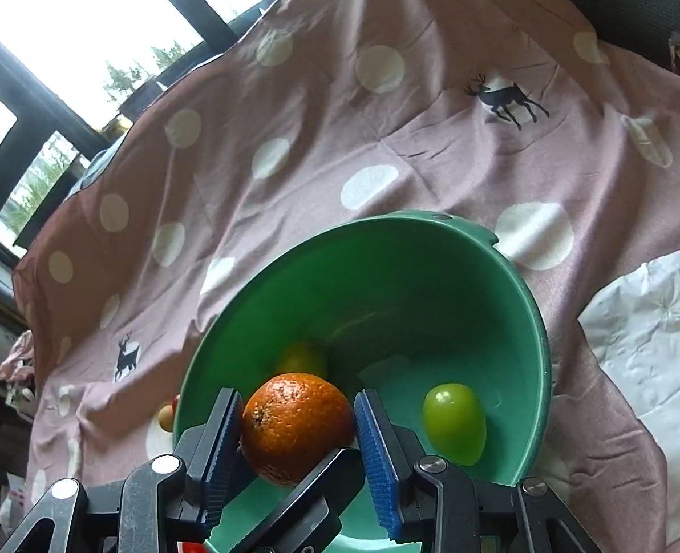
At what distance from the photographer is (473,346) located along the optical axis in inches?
7.74

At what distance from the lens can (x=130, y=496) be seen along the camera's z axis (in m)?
0.05

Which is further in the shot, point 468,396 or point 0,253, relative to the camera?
point 0,253

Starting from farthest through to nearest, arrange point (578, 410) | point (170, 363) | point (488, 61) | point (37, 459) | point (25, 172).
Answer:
1. point (25, 172)
2. point (37, 459)
3. point (488, 61)
4. point (170, 363)
5. point (578, 410)

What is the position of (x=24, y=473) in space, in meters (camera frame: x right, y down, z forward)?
(-1.753, 1.079, 1.133)

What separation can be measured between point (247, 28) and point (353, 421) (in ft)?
4.19

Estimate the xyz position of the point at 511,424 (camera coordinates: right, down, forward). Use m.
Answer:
(0.091, 0.073, 0.154)

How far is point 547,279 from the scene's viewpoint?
0.680 feet

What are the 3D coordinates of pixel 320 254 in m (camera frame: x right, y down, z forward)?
(-0.012, -0.014, 0.227)

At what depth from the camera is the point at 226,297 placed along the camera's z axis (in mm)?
332

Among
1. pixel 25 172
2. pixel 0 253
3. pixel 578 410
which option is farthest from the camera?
pixel 0 253

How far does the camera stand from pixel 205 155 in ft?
1.60

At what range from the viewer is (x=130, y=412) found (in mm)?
323

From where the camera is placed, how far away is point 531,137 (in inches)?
11.77

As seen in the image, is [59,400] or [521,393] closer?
[521,393]

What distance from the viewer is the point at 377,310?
24.2 centimetres

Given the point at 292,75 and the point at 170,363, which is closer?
the point at 170,363

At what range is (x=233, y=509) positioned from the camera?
0.16m

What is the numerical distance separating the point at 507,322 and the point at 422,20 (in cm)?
39.0

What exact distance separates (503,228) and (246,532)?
0.874 ft

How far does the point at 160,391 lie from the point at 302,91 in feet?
1.41

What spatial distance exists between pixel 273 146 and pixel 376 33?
0.22m

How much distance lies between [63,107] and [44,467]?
3.566 feet
